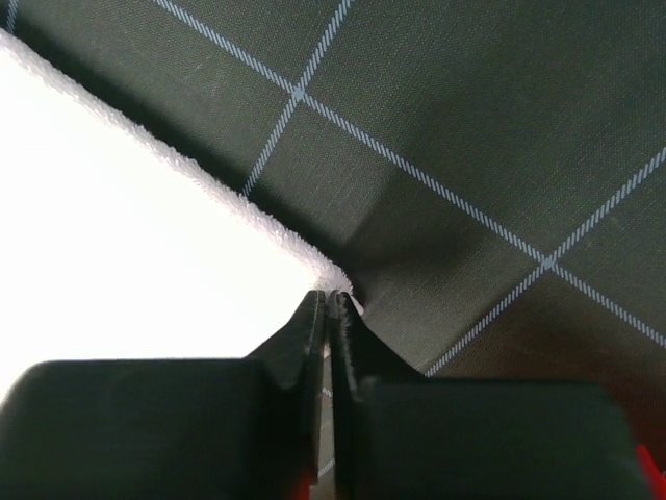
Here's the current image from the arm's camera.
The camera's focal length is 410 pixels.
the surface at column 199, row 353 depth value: 19.1 cm
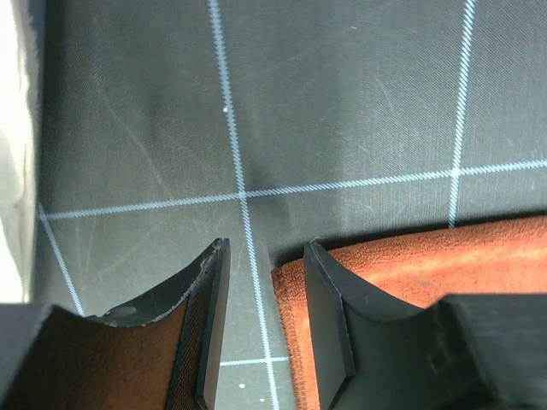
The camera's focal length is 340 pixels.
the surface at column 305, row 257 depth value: 13.5 cm
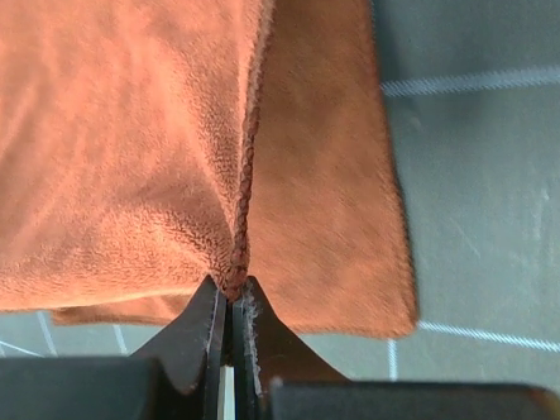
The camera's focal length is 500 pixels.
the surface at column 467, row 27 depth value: 18.3 cm
